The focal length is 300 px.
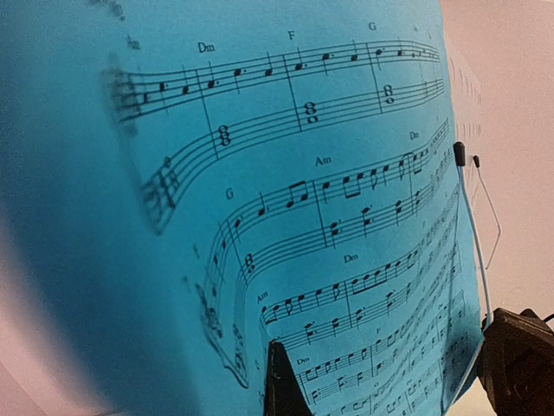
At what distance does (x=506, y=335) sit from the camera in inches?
4.78

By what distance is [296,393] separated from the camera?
0.063 meters

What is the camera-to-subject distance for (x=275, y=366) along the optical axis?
0.246 ft
